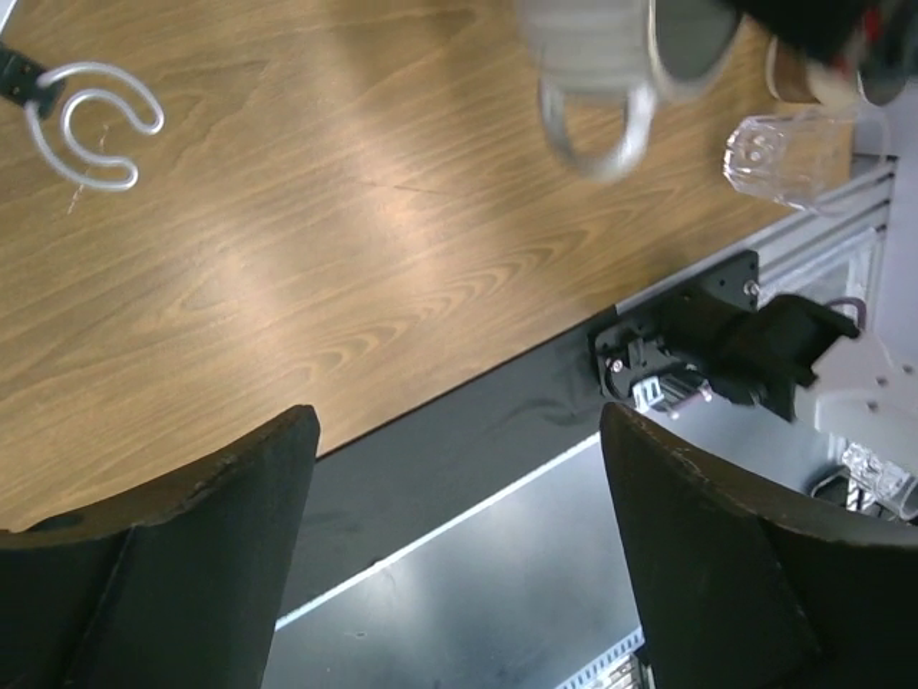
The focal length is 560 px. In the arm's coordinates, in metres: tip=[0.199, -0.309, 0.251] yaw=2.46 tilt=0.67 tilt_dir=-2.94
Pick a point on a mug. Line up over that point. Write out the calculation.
Mug: at (633, 56)
Going straight down, the gripper lands at: (286, 249)
Gap right in the image ≈ 0.104 m
Gap up in the image ≈ 0.095 m
Image right, in the arm's axes = (cos(yaw), sin(yaw)) = (cos(2.46), sin(2.46)) = (-0.777, 0.630)
Image up, in the arm's axes = (-sin(yaw), cos(yaw)) = (-0.630, -0.777)
Move = gap right × image right + gap up × image up = 0.104 × (-0.777, 0.630) + 0.095 × (-0.630, -0.777) = (-0.141, -0.008) m
Target = tip + move = (0.199, -0.309) + (-0.141, -0.008) = (0.058, -0.317) m
Length of the move = √((-0.141)² + (-0.008)²) = 0.141 m
Lined up to begin with (within 0.02 m)? 0.141 ≥ 0.02, so no
